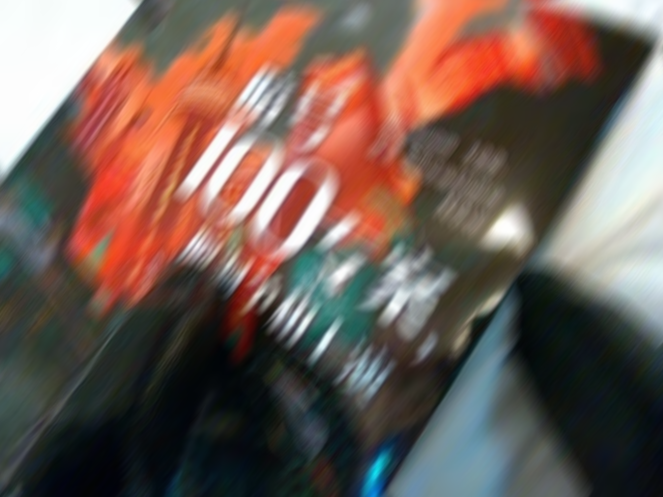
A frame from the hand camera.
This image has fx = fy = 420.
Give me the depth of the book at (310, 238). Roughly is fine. That's 10 cm.
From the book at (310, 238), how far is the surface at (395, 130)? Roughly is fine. My estimate is 3 cm.
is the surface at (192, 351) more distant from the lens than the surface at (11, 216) no
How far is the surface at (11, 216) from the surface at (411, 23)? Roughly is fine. ~13 cm
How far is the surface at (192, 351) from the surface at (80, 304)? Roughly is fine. approx 6 cm
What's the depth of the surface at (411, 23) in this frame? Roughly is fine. 10 cm or so.
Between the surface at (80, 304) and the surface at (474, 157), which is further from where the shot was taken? It would be the surface at (80, 304).
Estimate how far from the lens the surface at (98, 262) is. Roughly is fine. It's about 12 cm away.
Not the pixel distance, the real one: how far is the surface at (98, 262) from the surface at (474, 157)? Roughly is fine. Around 10 cm, point to point.
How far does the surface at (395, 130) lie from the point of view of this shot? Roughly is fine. Approximately 10 cm.
